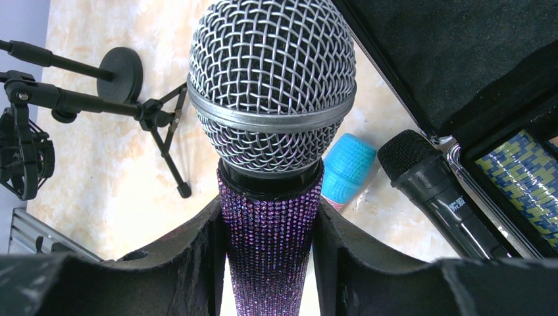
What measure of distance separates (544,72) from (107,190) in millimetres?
594

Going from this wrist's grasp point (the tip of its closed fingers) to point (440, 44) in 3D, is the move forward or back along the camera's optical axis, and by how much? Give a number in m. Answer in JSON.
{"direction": "forward", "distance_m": 0.019}

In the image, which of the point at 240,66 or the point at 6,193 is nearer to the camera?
the point at 240,66

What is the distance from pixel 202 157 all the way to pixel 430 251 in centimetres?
29.9

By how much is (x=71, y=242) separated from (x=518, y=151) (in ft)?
2.318

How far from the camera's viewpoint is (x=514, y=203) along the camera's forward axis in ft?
0.686

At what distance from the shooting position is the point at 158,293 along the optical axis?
0.055 meters

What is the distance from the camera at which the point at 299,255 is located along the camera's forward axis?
0.115 m

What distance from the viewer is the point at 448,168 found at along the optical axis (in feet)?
0.753

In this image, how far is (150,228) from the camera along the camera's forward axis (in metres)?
0.451

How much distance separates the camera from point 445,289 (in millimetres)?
38

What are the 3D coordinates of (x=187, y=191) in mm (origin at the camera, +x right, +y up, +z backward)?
(-129, -45, -403)

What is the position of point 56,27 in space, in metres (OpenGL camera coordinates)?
(-0.481, 0.285, -0.608)

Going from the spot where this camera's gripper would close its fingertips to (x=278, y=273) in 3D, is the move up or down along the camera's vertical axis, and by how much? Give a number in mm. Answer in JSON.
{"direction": "down", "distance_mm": 26}

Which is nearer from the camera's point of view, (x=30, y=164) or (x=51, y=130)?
(x=30, y=164)

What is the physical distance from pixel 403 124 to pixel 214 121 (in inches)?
9.83

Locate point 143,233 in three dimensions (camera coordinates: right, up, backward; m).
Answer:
(-0.219, -0.119, -0.458)

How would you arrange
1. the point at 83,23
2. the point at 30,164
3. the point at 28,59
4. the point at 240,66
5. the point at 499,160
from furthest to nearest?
the point at 83,23, the point at 28,59, the point at 30,164, the point at 499,160, the point at 240,66

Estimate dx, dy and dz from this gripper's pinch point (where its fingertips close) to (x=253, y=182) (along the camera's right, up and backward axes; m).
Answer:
(-0.004, 0.013, 0.058)

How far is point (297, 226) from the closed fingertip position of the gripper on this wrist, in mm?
48

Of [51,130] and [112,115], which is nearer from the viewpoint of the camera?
[112,115]

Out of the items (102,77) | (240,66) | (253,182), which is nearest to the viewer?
(240,66)

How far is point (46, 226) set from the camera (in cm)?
60.6

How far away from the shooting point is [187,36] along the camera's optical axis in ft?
1.382

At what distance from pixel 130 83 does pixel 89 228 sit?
28.6 centimetres

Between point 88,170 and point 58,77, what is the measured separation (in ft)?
0.760

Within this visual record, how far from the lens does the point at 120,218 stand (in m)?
0.489
